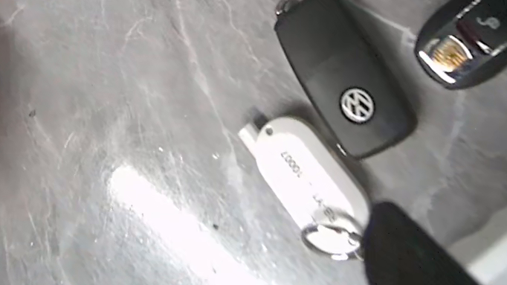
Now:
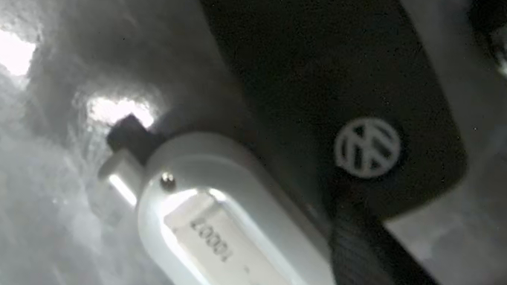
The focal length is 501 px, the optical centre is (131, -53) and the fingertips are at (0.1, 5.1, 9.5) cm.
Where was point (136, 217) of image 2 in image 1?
[255, 152]
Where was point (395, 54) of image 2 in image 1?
[364, 59]
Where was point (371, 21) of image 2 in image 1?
[350, 42]
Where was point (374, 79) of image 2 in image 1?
[355, 70]
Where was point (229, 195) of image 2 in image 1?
[299, 139]
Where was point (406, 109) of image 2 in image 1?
[373, 84]
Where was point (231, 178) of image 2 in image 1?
[302, 131]
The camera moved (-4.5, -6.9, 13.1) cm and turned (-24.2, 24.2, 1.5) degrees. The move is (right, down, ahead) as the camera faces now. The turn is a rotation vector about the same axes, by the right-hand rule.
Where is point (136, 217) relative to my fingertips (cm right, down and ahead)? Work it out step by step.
In image 1: (255, 152)
Lens distortion: small
Without the rotation = (255, 152) rotated by (24.2, -24.2, -1.5) degrees = (38, -74)
Disparity in y = -74 - 217 = -291 px
Pixels from centre = -74 - (-53) = -21 px
Depth = (focal length · move down - pixels from centre · move ahead) / disparity = (501 · (-6.9) - (-21) · 13.1) / (-291) = (-3456.9 - (-275.1)) / (-291) = -3181.8 / (-291) = 10.9 cm
Right of the camera ≈ 0.1 cm
Down from the camera ≈ 5.5 cm
From the fingertips = (right, down, depth) - fingertips = (0.1, 5.5, 10.9) - (0.1, 5.1, 9.5) = (0.0, 0.4, 1.4) cm
Would the fingertips close on that exact spot? maybe
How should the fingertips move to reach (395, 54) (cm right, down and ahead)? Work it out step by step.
In image 1: (364, 59)
Lens distortion: small
Without the rotation = (364, 59) rotated by (24.2, -24.2, -1.5) degrees = (135, -162)
Disparity in x = 135 - 395 = -260 px
Pixels from centre = 135 - 131 = 4 px
Depth = (focal length · move right - pixels from centre · move ahead) / disparity = (501 · (-4.5) - 4 · 13.1) / (-260) = (-2254.5 - 52.4) / (-260) = -2306.9 / (-260) = 8.9 cm
Right of the camera = (x - centre x) · depth / focal length = (395 - 131) · 8.9 / 501 = 4.7 cm
Down from the camera = (y - centre y) · depth / focal length = (54 - (-53)) · 8.9 / 501 = 1.9 cm
From the fingertips = (right, down, depth) - fingertips = (4.7, 1.9, 8.9) - (0.1, 5.1, 9.5) = (4.6, -3.2, -0.6) cm
Would the fingertips close on that exact spot? no
